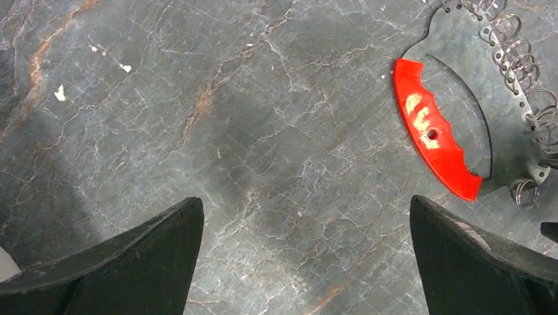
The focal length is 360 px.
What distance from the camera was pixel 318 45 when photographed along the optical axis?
251 millimetres

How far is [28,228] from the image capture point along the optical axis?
0.869 feet

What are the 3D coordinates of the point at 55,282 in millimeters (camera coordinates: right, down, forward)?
(-42, 24, 72)

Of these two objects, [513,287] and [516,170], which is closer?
[513,287]

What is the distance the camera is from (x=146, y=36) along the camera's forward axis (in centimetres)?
25.2

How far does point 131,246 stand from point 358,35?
210mm

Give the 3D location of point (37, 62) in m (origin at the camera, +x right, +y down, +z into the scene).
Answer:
(-0.161, -0.064, 0.254)

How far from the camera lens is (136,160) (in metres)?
0.260

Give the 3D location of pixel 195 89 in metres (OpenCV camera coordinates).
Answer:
(-0.057, -0.047, 0.255)

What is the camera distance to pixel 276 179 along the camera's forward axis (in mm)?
260

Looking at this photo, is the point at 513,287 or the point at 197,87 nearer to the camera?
the point at 513,287

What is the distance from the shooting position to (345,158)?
0.847 ft

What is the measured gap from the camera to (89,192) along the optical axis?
0.262 meters

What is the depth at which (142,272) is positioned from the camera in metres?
0.098

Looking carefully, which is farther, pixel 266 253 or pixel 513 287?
pixel 266 253

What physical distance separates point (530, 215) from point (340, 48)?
19.3cm

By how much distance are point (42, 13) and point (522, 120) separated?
1.129ft

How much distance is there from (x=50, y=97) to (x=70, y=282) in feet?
0.741

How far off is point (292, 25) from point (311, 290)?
0.630 feet

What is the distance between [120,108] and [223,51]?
0.081 m

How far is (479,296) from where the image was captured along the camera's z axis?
3.31 inches
